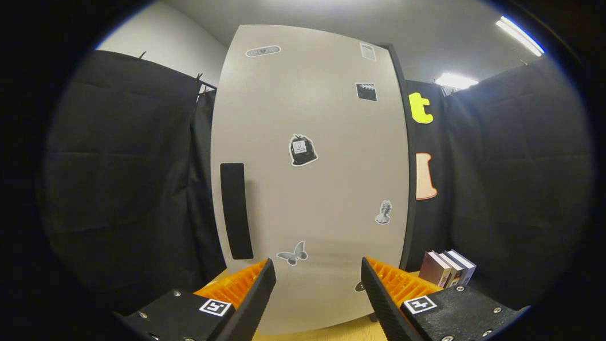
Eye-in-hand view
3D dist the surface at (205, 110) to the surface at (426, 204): 161.3 cm
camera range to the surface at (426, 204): 95.4 cm
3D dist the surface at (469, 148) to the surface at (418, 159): 37.1 cm
